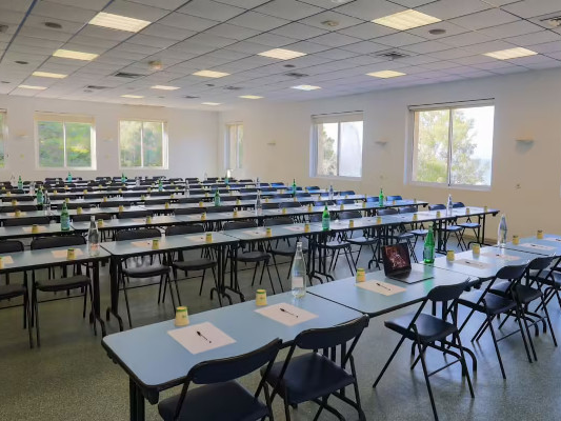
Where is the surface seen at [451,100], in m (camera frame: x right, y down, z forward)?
(3.60, -2.33, 9.74)

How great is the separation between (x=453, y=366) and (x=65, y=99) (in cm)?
1574

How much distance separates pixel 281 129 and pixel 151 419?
41.7 ft

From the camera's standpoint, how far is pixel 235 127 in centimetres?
1879

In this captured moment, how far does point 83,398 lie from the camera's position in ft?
10.9

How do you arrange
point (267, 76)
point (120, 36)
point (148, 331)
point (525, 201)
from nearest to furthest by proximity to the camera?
point (148, 331)
point (120, 36)
point (525, 201)
point (267, 76)

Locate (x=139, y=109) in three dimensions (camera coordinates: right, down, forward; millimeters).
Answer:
(-4964, -3589, 17757)

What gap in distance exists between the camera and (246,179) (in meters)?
16.0

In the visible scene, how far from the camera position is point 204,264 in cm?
524

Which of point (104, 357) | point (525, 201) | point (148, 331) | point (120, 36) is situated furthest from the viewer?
point (525, 201)

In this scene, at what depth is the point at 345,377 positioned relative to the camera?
8.41 ft

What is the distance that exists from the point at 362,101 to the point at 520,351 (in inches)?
355

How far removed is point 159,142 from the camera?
18.6 metres

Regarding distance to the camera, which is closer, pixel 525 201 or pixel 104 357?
pixel 104 357

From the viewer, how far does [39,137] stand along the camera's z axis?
54.0ft

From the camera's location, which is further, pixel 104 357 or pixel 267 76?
pixel 267 76

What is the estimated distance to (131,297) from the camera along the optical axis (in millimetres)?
5627

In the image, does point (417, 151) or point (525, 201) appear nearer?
point (525, 201)

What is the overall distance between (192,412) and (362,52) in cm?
636

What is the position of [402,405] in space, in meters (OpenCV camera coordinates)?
(0.81, 1.29, 3.09)

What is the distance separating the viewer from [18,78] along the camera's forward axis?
1176 cm

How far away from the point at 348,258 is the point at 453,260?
363 cm

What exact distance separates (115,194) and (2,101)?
307 inches
